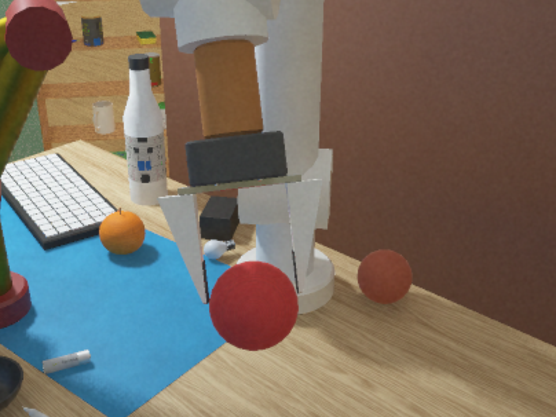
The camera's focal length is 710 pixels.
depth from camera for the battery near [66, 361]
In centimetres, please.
76.5
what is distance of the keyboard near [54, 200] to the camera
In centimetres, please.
109.3
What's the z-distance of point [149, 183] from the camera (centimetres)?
110.3
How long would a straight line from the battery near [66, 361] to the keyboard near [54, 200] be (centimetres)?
39.2
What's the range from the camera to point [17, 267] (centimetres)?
95.2
